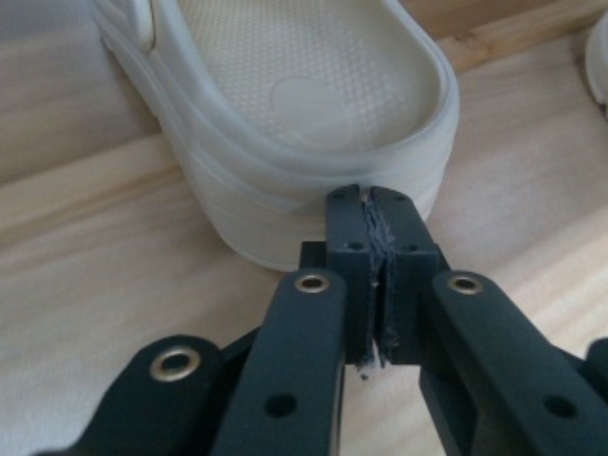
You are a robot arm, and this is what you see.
Measured from the camera, the rack clog at (316,105) is 17.6 cm away.
In the real scene, the surface at (390,50) and the rack clog at (316,105) are separated by 3.8 cm, point to point.
The image puts the surface at (553,206) at a depth of 17.0 cm.
Straight-line distance, the surface at (574,147) to the surface at (278,327): 19.2 cm.
The depth at the surface at (120,175) is 16.8 cm.
Comparing the surface at (40,259) with the surface at (574,147), the nearer to the camera is the surface at (40,259).
The depth of the surface at (390,50) is 16.8 cm.
